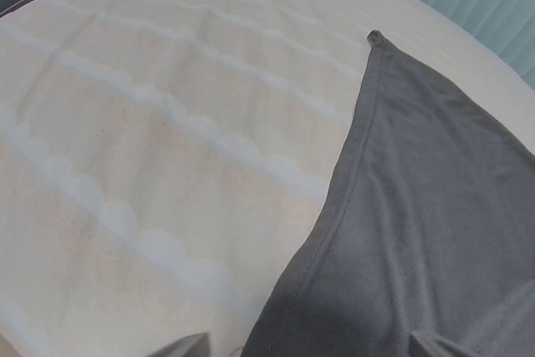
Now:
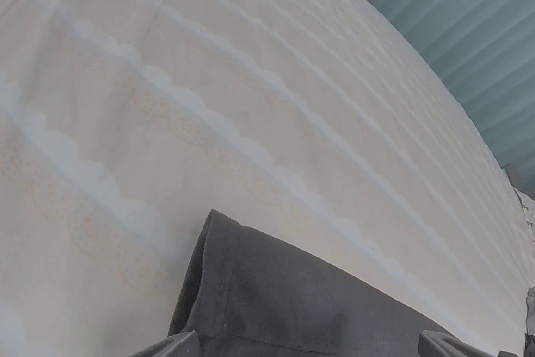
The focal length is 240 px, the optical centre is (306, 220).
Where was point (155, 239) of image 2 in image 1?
[348, 41]
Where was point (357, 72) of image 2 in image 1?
[402, 19]
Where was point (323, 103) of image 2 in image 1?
[390, 26]
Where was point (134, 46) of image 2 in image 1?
[303, 0]
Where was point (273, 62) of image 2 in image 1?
[360, 11]
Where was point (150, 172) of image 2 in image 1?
[337, 29]
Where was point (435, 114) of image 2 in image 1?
[465, 47]
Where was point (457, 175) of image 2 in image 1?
[490, 78]
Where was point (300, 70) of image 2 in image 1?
[373, 15]
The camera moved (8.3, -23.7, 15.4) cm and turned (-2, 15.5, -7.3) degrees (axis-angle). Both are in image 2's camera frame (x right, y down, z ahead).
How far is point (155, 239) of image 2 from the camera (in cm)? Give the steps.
Match in image 1: (348, 41)
Lens distortion: too large to triangulate
Depth by eye ≈ 10.2 cm
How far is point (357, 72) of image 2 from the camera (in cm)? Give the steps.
Match in image 1: (402, 19)
Lens distortion: too large to triangulate
Depth by eye ≈ 29.8 cm
